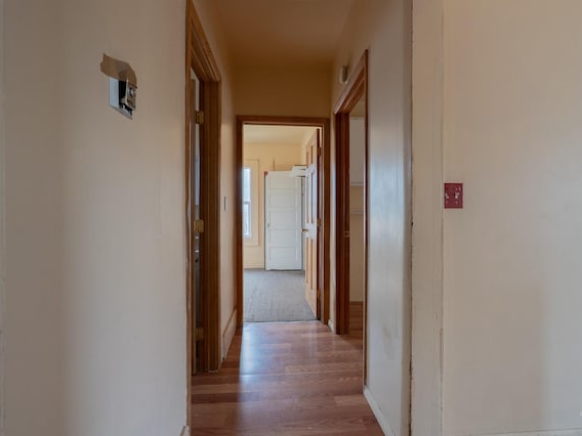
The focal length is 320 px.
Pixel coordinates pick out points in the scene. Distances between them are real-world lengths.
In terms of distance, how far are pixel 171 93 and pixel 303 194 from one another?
5263 millimetres

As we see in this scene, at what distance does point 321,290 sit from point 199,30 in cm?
252

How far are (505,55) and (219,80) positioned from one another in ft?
5.87

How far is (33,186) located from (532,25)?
1939 millimetres

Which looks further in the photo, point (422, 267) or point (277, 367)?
point (277, 367)

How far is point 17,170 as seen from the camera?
21.3 inches

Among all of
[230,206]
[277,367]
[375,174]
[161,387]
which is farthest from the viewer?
[230,206]

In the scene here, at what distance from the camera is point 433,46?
125cm

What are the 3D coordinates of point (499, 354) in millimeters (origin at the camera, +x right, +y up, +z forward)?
(949, -622, 1406)

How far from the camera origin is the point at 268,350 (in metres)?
2.59

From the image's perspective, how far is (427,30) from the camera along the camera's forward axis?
49.4 inches

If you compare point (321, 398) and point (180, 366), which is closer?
point (180, 366)

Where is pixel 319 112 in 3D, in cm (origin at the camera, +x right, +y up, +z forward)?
(30, 110, 326)

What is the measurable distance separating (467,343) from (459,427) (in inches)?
14.9

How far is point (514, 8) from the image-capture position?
1.39 meters

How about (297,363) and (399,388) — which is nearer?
(399,388)

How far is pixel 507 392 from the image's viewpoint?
55.4 inches

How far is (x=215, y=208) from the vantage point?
2.29 metres

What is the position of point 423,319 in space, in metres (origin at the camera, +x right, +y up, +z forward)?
(0.55, -0.42, 1.29)

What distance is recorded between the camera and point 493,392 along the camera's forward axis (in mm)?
1403

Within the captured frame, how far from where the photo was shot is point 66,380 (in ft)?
2.15

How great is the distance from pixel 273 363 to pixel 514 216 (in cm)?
186

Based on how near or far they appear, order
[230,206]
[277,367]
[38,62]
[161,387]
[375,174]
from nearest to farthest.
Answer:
[38,62], [161,387], [375,174], [277,367], [230,206]
